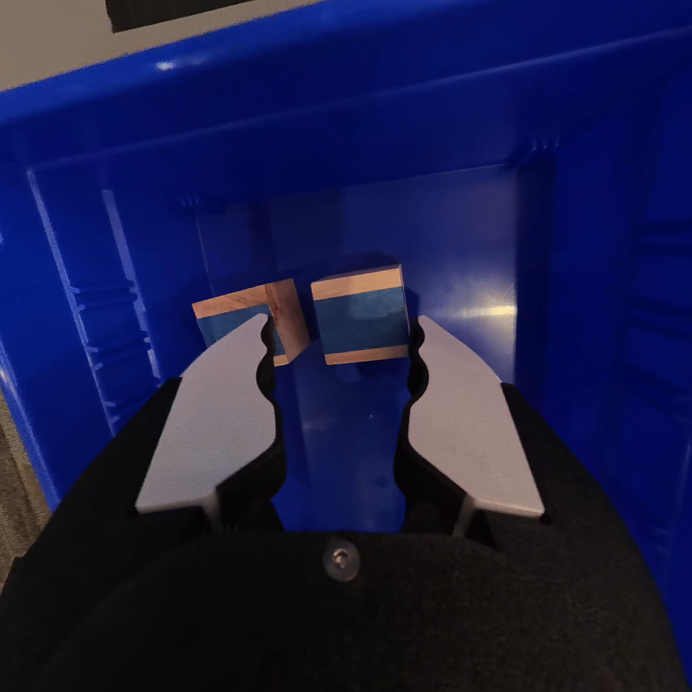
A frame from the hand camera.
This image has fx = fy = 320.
(1) Check which of the spot at (389, 335) and the spot at (628, 32) is farther from the camera. Tell me briefly.
Solution: Looks like the spot at (389, 335).
(2) which is deeper the spot at (269, 42) or the spot at (31, 302)
Tell me briefly.
Solution: Looks like the spot at (31, 302).
(3) Does the camera see the spot at (627, 464) from a shorter distance than the spot at (535, 652)? Return a boolean.
Solution: false
